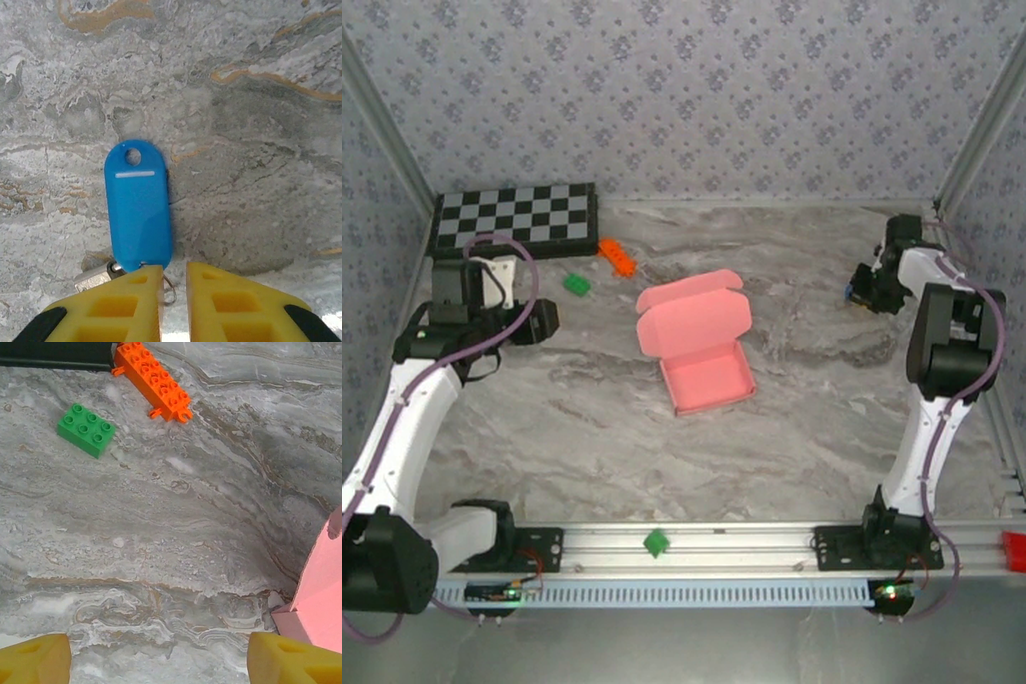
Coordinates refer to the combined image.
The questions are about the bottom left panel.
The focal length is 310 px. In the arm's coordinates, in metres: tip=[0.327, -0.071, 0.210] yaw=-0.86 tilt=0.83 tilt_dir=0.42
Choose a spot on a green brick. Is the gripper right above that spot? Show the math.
Green brick: at (88, 428)
Where the gripper would land: (91, 646)
Offset right in the picture ≈ -0.019 m
Offset up in the picture ≈ 0.199 m
Picture right, in the arm's axes = (cos(yaw), sin(yaw)) = (cos(-0.86), sin(-0.86)) = (0.652, -0.758)
Picture up, in the arm's axes = (-sin(yaw), cos(yaw)) = (0.758, 0.652)
Move = offset right * picture right + offset up * picture up = -0.019 * (0.652, -0.758) + 0.199 * (0.758, 0.652) = (0.138, 0.144) m
Goal = tip + move = (0.327, -0.071) + (0.138, 0.144) = (0.465, 0.073) m
Distance to move = sqrt(0.138^2 + 0.144^2) = 0.199 m
Lined up (within 0.02 m)? 0.199 >= 0.02, so no
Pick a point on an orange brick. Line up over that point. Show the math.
Orange brick: at (153, 380)
Where the gripper would land: (91, 646)
Offset right in the picture ≈ 0.047 m
Offset up in the picture ≈ 0.278 m
Picture right, in the arm's axes = (cos(yaw), sin(yaw)) = (cos(-0.86), sin(-0.86)) = (0.652, -0.758)
Picture up, in the arm's axes = (-sin(yaw), cos(yaw)) = (0.758, 0.652)
Move = offset right * picture right + offset up * picture up = 0.047 * (0.652, -0.758) + 0.278 * (0.758, 0.652) = (0.241, 0.146) m
Goal = tip + move = (0.327, -0.071) + (0.241, 0.146) = (0.568, 0.075) m
Distance to move = sqrt(0.241^2 + 0.146^2) = 0.282 m
Lined up before moving (within 0.02 m)? 0.282 >= 0.02, so no
